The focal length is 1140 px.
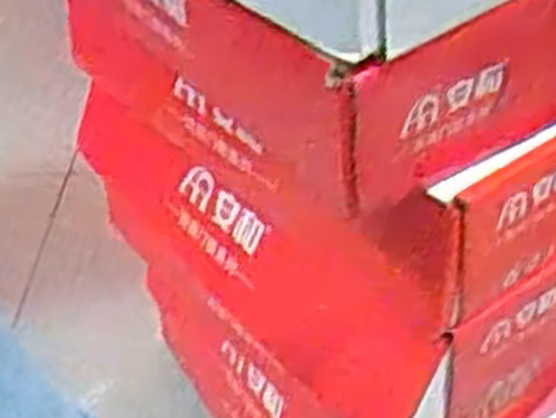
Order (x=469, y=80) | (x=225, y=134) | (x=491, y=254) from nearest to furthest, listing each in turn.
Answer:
(x=469, y=80)
(x=491, y=254)
(x=225, y=134)

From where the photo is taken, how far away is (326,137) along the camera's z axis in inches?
14.26

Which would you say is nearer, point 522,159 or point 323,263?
point 522,159

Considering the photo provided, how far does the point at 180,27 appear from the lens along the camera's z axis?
0.403 m

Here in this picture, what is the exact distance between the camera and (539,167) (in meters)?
0.368

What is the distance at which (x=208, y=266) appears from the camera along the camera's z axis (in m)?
0.487

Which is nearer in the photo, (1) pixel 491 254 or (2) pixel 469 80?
(2) pixel 469 80

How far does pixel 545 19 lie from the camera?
34.6 centimetres

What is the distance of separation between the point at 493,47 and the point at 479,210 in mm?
54

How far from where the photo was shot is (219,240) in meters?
0.480

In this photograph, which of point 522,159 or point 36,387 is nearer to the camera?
point 522,159

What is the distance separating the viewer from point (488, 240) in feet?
1.216

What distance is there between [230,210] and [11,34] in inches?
42.68

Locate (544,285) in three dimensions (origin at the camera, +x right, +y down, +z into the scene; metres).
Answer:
(0.096, 0.027, 0.407)

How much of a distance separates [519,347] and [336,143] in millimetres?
122

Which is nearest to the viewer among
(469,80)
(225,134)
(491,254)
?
(469,80)

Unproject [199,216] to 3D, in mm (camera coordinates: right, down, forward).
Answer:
(-33, 3, 485)

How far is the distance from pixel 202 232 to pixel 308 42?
0.183m

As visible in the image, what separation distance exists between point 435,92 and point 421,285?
0.244 feet

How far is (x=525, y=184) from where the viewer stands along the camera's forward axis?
367 mm

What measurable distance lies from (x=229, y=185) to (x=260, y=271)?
38 mm

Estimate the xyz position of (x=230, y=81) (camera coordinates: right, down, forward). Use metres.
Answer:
(-0.017, -0.045, 0.400)

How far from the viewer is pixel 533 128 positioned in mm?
369
